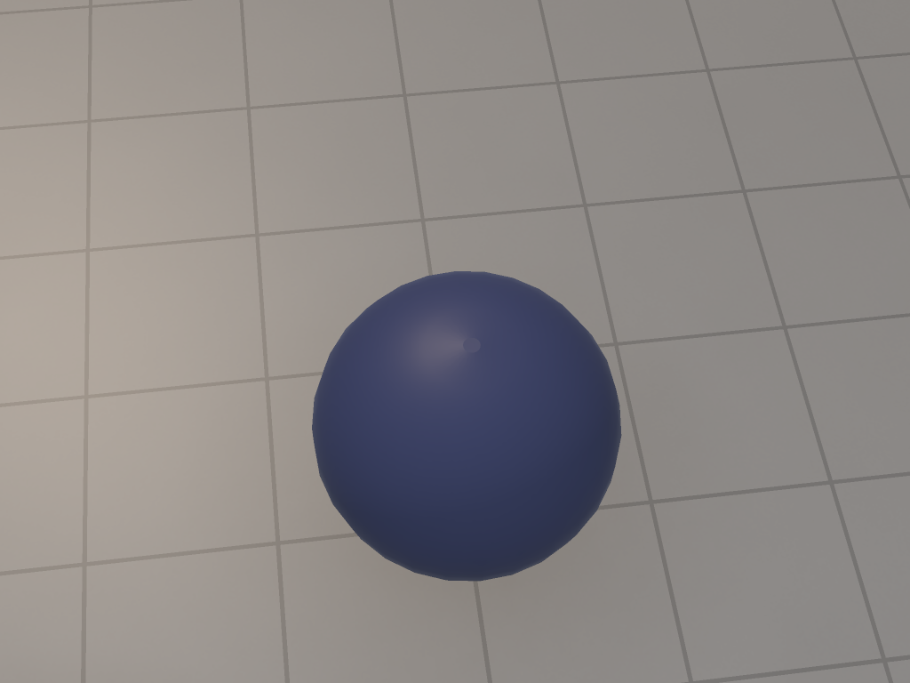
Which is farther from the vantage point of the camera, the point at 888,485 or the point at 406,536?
the point at 888,485

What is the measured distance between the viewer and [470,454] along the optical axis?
0.742 feet

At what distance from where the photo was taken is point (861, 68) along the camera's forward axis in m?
0.34

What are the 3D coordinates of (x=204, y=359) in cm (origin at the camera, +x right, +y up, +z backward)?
(-5.3, -0.4, -29.3)

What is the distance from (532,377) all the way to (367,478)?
1.29 inches

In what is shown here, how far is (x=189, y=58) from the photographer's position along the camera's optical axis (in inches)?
13.30

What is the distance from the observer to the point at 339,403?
237 millimetres

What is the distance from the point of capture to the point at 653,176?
12.68 inches

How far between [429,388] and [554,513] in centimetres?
3.1

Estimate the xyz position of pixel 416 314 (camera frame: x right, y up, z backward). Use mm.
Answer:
(-7, 5, -236)

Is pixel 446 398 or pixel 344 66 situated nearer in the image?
pixel 446 398

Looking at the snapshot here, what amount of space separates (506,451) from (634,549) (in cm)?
5.8

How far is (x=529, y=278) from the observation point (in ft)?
1.00

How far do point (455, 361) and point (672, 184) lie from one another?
0.11 metres

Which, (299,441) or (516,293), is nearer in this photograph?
(516,293)

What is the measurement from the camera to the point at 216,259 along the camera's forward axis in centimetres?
30.7

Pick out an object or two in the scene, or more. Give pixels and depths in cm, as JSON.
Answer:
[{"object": "ball", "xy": [466, 426], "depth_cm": 22.6}]

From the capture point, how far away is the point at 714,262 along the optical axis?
310mm
